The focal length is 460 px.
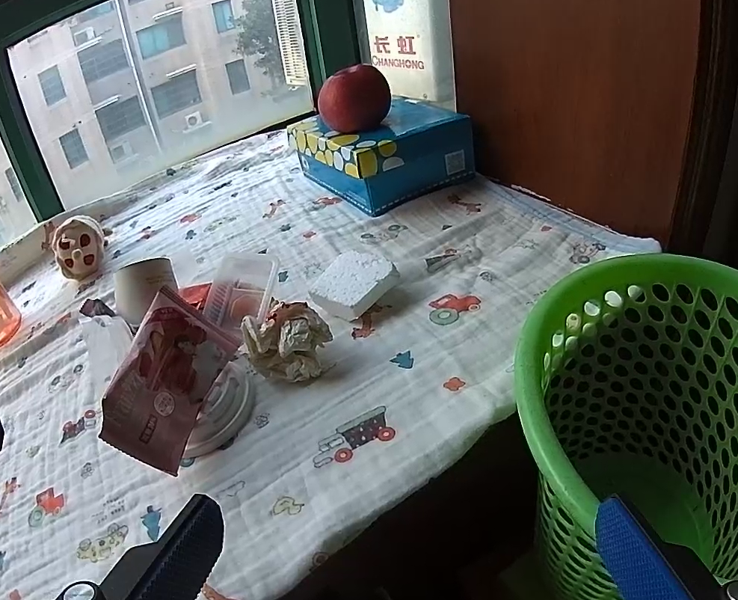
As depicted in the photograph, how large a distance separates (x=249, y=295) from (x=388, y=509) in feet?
0.763

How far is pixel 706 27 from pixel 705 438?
1.235 ft

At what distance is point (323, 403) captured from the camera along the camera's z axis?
0.316m

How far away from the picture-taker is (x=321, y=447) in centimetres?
28.7

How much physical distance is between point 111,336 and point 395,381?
23.1cm

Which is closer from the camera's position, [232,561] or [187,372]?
[232,561]

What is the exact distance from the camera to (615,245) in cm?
39.7

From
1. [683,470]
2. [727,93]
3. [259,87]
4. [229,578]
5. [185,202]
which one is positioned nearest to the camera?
[229,578]

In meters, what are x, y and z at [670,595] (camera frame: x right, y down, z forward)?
(0.055, 0.052, 0.058)

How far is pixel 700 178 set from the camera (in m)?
0.336

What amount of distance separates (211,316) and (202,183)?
18.40 inches

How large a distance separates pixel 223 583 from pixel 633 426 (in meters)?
0.391

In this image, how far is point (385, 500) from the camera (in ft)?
0.805

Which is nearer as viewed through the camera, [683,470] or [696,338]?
[696,338]

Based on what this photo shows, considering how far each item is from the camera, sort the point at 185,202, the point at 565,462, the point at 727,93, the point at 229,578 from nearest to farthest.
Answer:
the point at 565,462 < the point at 229,578 < the point at 727,93 < the point at 185,202

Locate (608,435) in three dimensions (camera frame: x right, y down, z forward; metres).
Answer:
(0.238, 0.130, 0.399)

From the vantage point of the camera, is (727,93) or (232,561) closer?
(232,561)

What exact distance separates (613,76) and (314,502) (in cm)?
43.3

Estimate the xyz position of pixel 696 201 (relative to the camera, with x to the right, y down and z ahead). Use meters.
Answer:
(0.305, -0.107, 0.351)

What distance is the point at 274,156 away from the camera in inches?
30.92

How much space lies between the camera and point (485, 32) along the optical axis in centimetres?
44.8

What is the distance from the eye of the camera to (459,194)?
0.542 m

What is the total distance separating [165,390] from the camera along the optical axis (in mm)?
298
